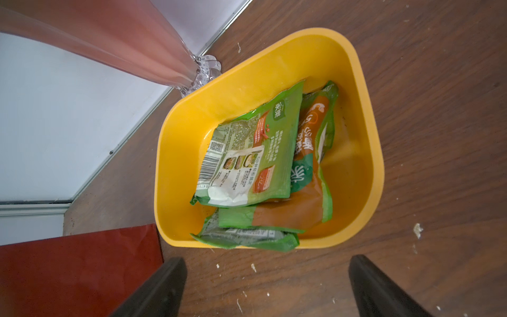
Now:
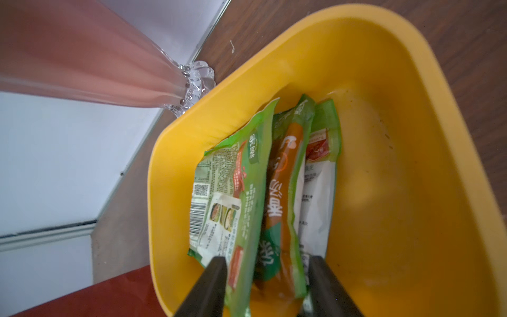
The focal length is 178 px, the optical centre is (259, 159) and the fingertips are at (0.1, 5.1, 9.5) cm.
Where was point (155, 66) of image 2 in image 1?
[177, 52]
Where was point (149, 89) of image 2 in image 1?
[170, 68]
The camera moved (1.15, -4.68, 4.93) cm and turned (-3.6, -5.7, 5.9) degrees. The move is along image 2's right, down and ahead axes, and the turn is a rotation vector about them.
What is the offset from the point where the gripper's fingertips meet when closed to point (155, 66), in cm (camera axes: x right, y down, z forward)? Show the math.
In image 1: (177, 52)
Lens distortion: small
Corrected for the turn = (177, 52) rotated by (3.6, 5.7, -5.9) degrees = (184, 50)
Disparity in x = 184 − 155 = 29 px
Pixels from centre = 184 − 259 = -75 px
Depth = (focal length × move right − pixels from centre × move ahead) ÷ disparity = (178 × 1.15 − (-75) × 4.93) ÷ 29 = (204.7 − (-369.75)) ÷ 29 = 574.45 ÷ 29 = 19.8 cm
Right of the camera ≈ -11.6 cm
Down from the camera ≈ -9.7 cm
From the fingertips = (right, down, depth) − fingertips = (-11.6, -9.7, 19.8) − (0.1, 5.1, 9.5) = (-11.7, -14.8, 10.3) cm
Between the fingers? no
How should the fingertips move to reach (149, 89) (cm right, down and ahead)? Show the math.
In image 1: (170, 68)
Lens distortion: small
Corrected for the turn = (170, 68) rotated by (3.6, 5.7, -5.9) degrees = (180, 67)
Disparity in x = 180 − 149 = 31 px
Pixels from centre = 180 − 259 = -79 px
Depth = (focal length × move right − pixels from centre × move ahead) ÷ disparity = (178 × 1.15 − (-79) × 4.93) ÷ 31 = (204.7 − (-389.47)) ÷ 31 = 594.17 ÷ 31 = 19.2 cm
Right of the camera ≈ -11.9 cm
Down from the camera ≈ -7.1 cm
From the fingertips = (right, down, depth) − fingertips = (-11.9, -7.1, 19.2) − (0.1, 5.1, 9.5) = (-12.0, -12.2, 9.7) cm
Between the fingers? no
